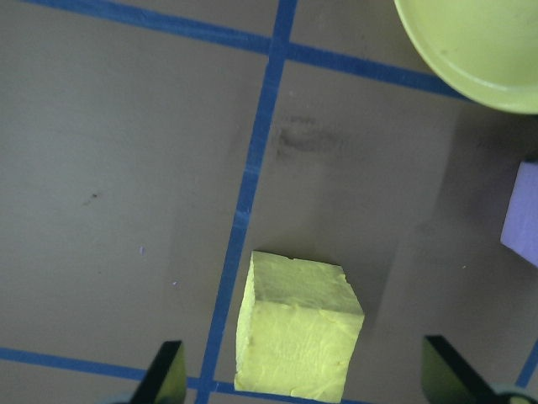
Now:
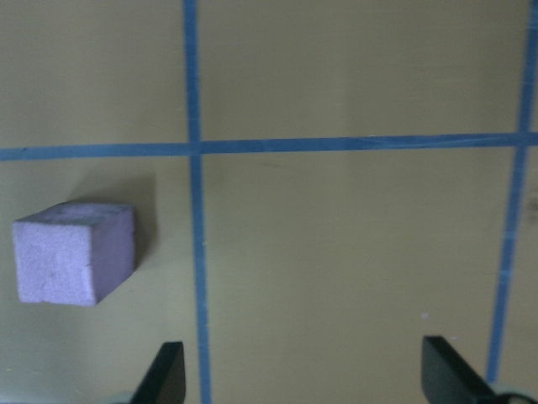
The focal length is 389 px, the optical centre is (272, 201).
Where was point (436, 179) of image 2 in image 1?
[169, 75]
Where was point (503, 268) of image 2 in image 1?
[241, 209]
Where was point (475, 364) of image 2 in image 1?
[198, 318]
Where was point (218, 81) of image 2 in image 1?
out of view
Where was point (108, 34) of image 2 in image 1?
out of view
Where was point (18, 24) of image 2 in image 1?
out of view
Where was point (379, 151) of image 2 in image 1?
[95, 17]
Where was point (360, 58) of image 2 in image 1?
out of view
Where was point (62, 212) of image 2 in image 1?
out of view
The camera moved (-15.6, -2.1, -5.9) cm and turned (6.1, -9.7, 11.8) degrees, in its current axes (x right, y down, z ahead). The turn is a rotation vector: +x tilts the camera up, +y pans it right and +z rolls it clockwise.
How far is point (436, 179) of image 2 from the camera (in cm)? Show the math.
Same point in image 1: (169, 75)
Lens distortion: small
Corrected for the turn = (169, 75) rotated by (-6.1, 9.7, -11.8) degrees = (221, 138)
Disparity in x = 221 - 436 = -215 px
Pixels from centre = 221 - 272 = -51 px
Depth = (focal length · move right - pixels from centre · move ahead) / disparity = (389 · (-15.6) - (-51) · (-5.9)) / (-215) = (-6068.4 - 300.9) / (-215) = -6369.3 / (-215) = 29.6 cm
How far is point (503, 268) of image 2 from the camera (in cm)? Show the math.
Same point in image 1: (241, 209)
Lens distortion: small
Corrected for the turn = (241, 209) rotated by (-6.1, 9.7, -11.8) degrees = (313, 250)
Disparity in x = 313 - 503 = -190 px
Pixels from centre = 313 - 272 = 41 px
Depth = (focal length · move right - pixels from centre · move ahead) / disparity = (389 · (-15.6) - 41 · (-5.9)) / (-190) = (-6068.4 - (-241.9)) / (-190) = -5826.5 / (-190) = 30.7 cm
